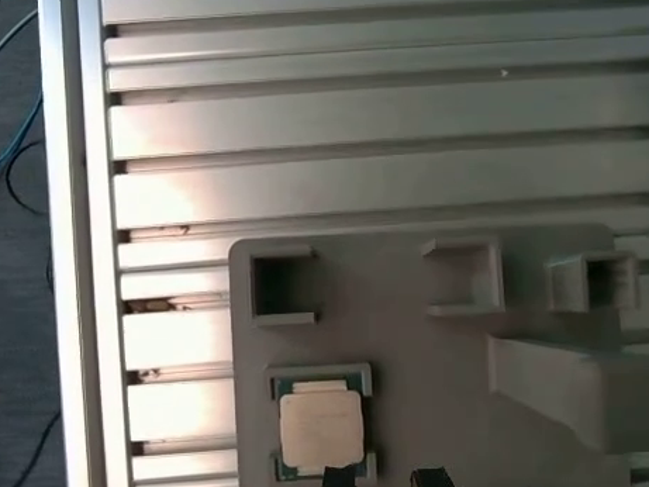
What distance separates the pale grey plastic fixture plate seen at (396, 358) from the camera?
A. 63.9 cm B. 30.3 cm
B
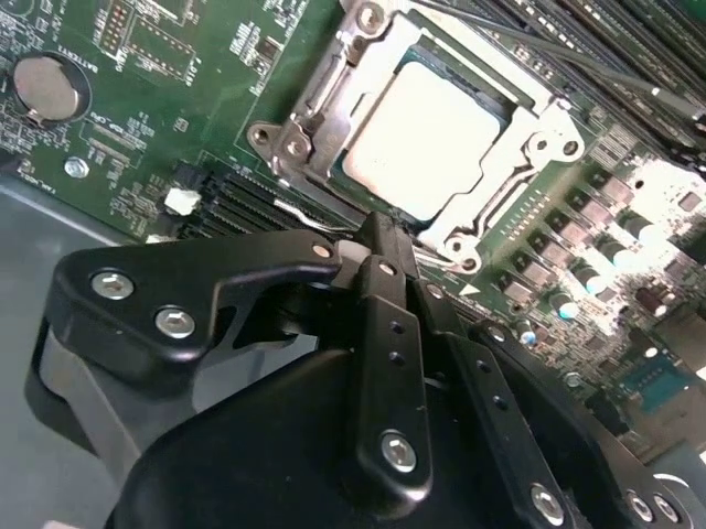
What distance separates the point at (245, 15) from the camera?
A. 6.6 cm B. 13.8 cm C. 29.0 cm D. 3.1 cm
B
